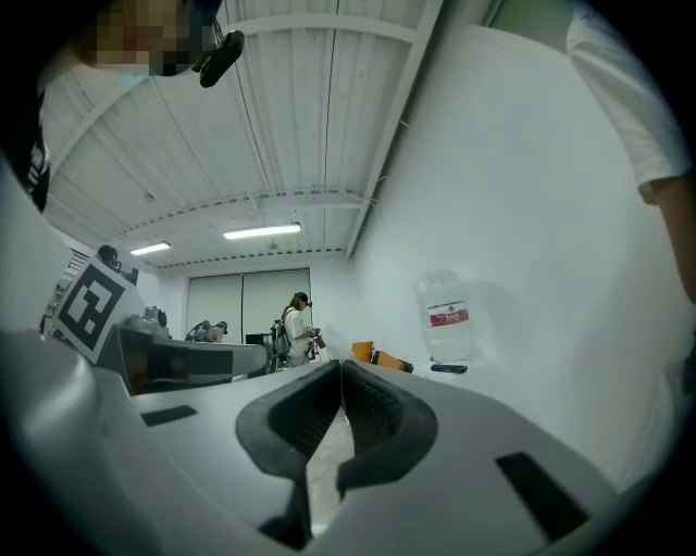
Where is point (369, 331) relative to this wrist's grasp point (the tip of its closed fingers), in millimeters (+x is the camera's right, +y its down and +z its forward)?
(408, 911, 2774)

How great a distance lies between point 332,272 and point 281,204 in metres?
2.012

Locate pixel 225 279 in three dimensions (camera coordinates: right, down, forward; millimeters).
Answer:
(-3068, 26, 3617)

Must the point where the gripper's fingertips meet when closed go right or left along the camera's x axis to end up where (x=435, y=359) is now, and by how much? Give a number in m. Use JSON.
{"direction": "right", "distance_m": 0.454}

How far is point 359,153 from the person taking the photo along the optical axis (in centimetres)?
157.2

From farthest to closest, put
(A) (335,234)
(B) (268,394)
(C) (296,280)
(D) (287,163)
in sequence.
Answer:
(C) (296,280) → (A) (335,234) → (D) (287,163) → (B) (268,394)

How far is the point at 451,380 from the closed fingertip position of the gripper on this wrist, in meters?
0.723

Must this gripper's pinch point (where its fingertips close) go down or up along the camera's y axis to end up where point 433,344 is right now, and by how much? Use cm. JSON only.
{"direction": "down", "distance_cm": 27.8}

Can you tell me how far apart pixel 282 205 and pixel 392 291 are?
179.4 centimetres

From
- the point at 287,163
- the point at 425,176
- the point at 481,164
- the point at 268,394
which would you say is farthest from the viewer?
the point at 287,163

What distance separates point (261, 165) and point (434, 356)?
231.7 cm

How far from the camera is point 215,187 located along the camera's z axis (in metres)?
1.604

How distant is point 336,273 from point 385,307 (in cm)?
188.8

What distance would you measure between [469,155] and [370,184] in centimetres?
129.0

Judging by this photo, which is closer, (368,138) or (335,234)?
(368,138)

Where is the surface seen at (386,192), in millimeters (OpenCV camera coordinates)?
(474, -1032, 1813)

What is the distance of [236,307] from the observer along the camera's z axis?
11.398 feet

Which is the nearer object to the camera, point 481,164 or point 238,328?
point 481,164

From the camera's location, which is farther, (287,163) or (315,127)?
(287,163)

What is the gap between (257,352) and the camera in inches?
5.53

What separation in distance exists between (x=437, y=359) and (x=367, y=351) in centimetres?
197.2

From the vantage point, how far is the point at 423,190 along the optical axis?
44.67 inches

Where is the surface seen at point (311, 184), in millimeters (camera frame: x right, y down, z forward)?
(-459, -1227, 1935)

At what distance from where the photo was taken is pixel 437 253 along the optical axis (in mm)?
1069

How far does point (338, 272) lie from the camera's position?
12.355ft

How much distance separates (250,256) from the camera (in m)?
3.635

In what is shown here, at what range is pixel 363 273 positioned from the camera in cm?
304.6
